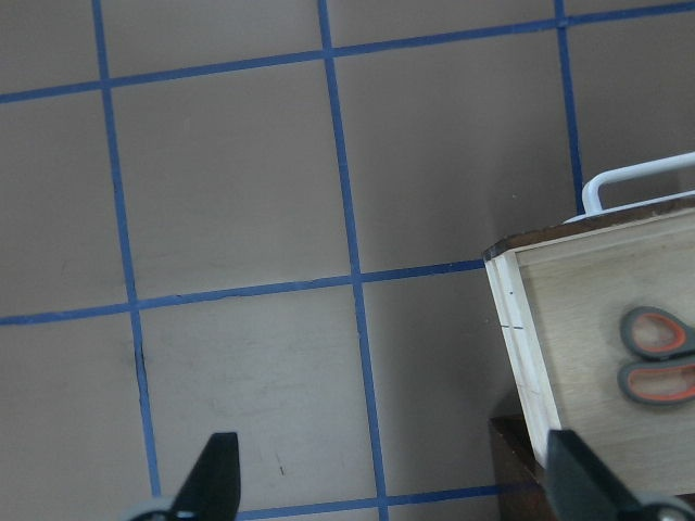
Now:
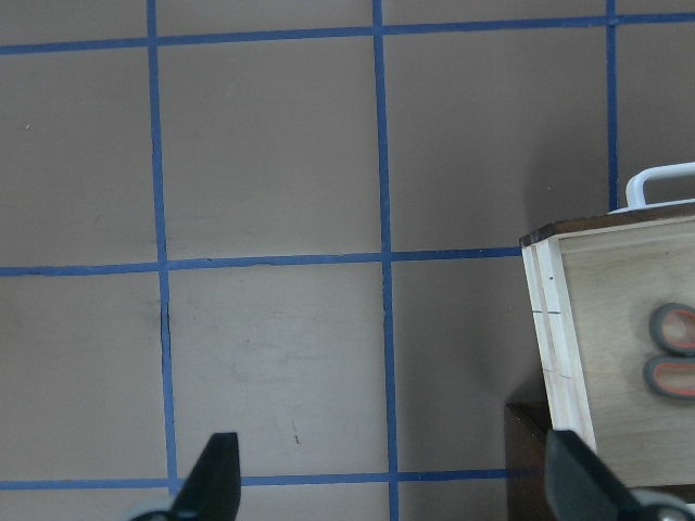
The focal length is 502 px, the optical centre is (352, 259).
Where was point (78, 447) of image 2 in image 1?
[63, 496]
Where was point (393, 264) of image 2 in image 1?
[364, 285]
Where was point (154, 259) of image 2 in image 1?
[124, 300]
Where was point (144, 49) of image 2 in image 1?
[98, 92]
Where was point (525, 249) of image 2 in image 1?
[487, 263]
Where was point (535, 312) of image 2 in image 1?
[503, 326]
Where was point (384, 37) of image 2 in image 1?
[335, 59]
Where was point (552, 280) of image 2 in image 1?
[512, 295]
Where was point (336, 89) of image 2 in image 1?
[292, 115]
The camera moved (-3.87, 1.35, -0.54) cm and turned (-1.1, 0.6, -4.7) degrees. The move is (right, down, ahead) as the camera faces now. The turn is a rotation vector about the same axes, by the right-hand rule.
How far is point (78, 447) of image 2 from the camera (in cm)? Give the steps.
In image 1: (63, 496)
Lens distortion: small
Corrected for the turn = (63, 496) rotated by (1.1, -0.6, 4.7) degrees = (40, 461)
Disparity in x = 40 − 78 = -38 px
Pixels from centre = 40 − 352 = -312 px
Depth = (focal length × move right − pixels from centre × move ahead) / disparity = (502 × (-3.87) − (-312) × (-0.54)) / (-38) = (-1942.74 − 168.48) / (-38) = -2111.22 / (-38) = 55.6 cm
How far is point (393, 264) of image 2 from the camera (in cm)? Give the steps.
In image 1: (364, 285)
Lens distortion: small
Corrected for the turn = (364, 285) rotated by (1.1, -0.6, 4.7) degrees = (357, 276)
Disparity in x = 357 − 393 = -36 px
Pixels from centre = 357 − 352 = 5 px
Depth = (focal length × move right − pixels from centre × move ahead) / disparity = (502 × (-3.87) − 5 × (-0.54)) / (-36) = (-1942.74 − (-2.7)) / (-36) = -1940.04 / (-36) = 53.9 cm
